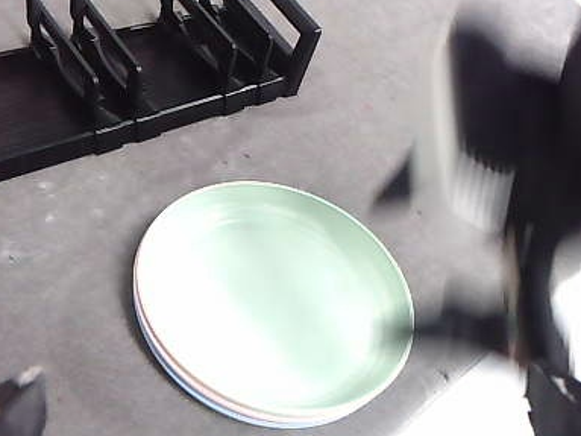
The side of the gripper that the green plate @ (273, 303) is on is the left.
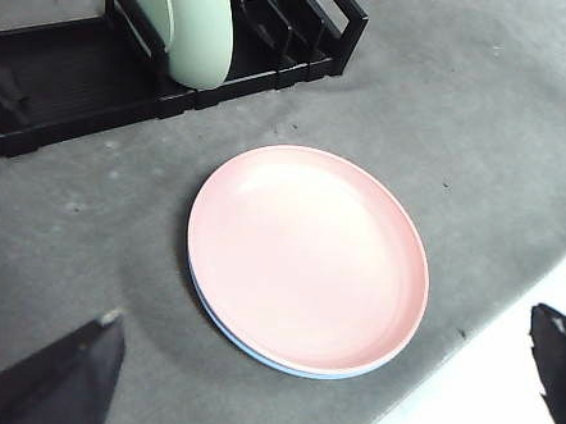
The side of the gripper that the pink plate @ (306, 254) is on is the left.
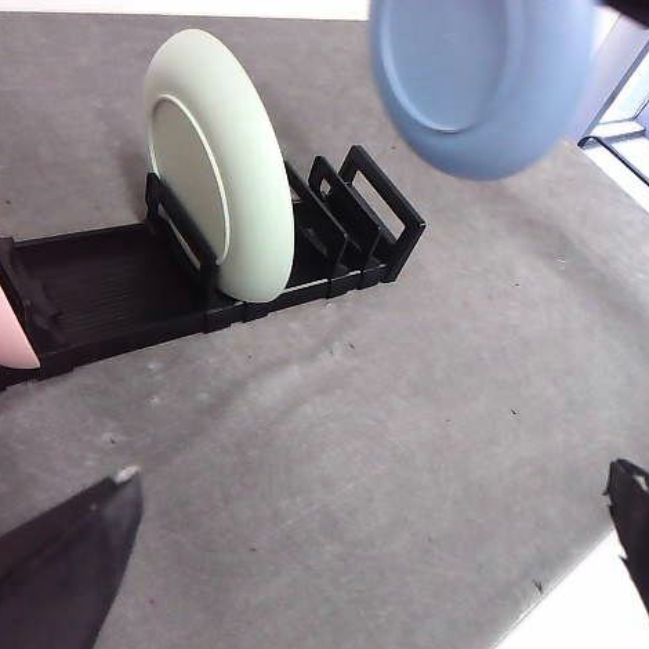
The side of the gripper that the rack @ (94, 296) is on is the left.
